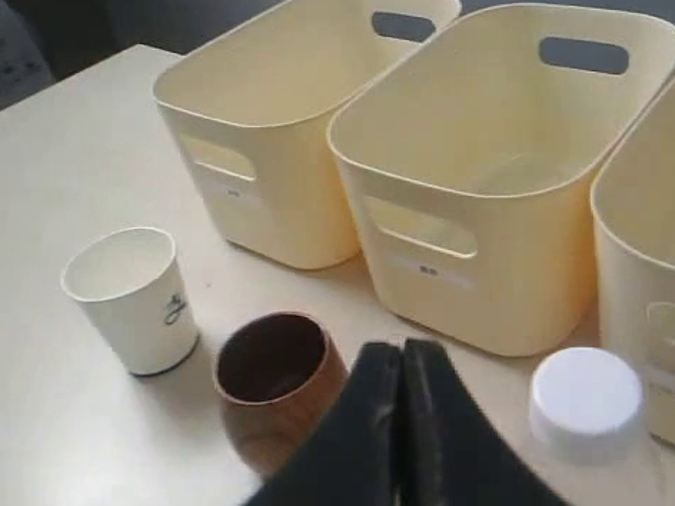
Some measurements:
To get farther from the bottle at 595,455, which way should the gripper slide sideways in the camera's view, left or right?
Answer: left
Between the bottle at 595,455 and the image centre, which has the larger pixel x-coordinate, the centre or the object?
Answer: the object
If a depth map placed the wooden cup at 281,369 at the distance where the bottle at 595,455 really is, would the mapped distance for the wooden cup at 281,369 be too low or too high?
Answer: too low
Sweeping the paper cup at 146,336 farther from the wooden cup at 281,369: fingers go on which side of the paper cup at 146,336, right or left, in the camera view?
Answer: right
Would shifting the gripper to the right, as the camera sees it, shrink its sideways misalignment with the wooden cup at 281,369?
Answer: no
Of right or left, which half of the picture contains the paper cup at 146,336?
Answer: left
